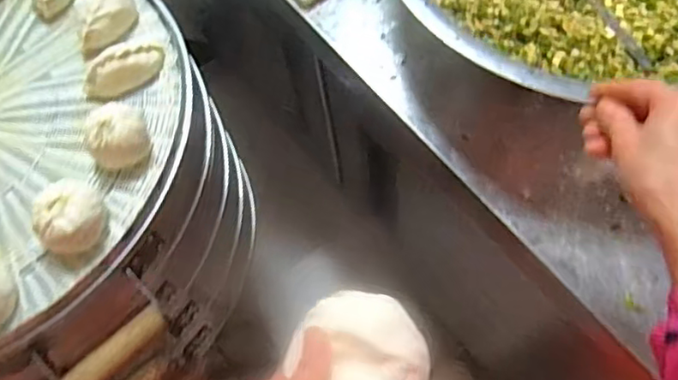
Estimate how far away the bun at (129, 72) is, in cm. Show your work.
Edge pixels: (84, 86), (164, 51)
Real size: about 10.0 cm
Size in the image = sqrt((164 - 84)^2 + (86 - 51)^2) = 87 px
Focal length: about 630 px
Distance from the camera = focal length * real size / size in the image = 630 * 10.0 / 87 = 72.4 cm
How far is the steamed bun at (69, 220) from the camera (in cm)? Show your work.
Edge pixels: (69, 180), (69, 260)
Real size: about 8.1 cm
Size in the image = 260 - 180 = 80 px
Distance from the camera = focal length * real size / size in the image = 630 * 8.1 / 80 = 63.8 cm
